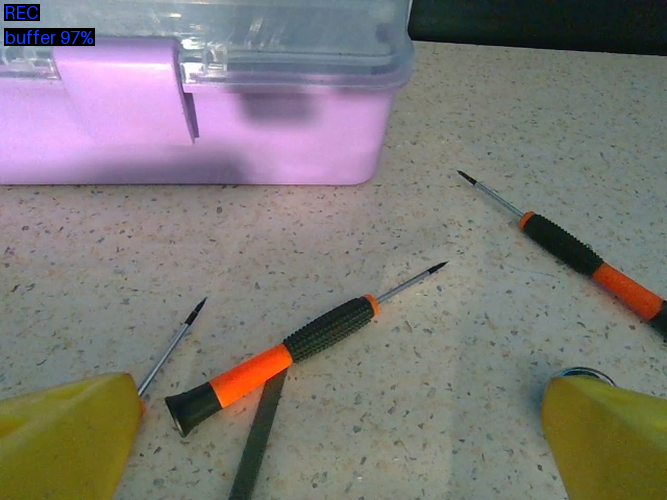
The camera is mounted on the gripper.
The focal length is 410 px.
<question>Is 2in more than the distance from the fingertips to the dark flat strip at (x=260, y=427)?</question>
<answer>No.</answer>
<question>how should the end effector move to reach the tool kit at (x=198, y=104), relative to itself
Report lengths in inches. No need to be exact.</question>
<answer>3in left, then 2in up, then 5in forward.</answer>
